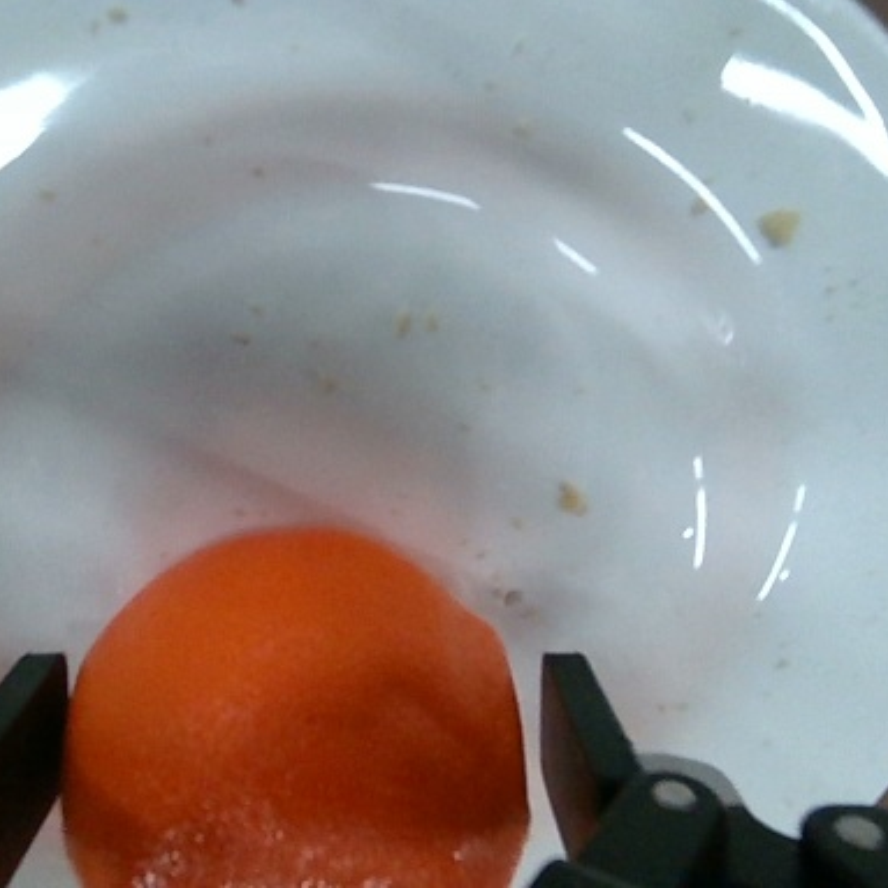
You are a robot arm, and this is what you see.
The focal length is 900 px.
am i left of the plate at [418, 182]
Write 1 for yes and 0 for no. 1
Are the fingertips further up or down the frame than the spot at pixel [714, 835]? up
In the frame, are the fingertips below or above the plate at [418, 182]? below
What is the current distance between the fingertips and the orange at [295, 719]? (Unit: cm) approx. 4.7 centimeters
